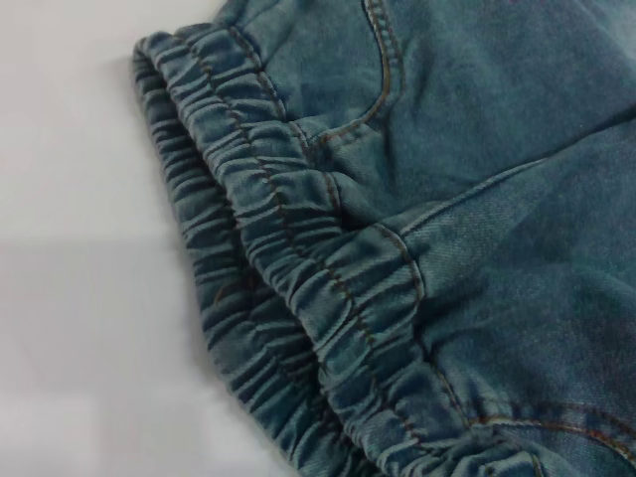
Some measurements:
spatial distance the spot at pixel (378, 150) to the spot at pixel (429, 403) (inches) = 4.2
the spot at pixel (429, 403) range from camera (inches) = 8.0
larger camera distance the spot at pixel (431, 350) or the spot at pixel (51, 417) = spot at pixel (431, 350)
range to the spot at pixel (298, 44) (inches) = 10.4
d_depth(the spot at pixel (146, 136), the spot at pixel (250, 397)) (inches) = 1.4
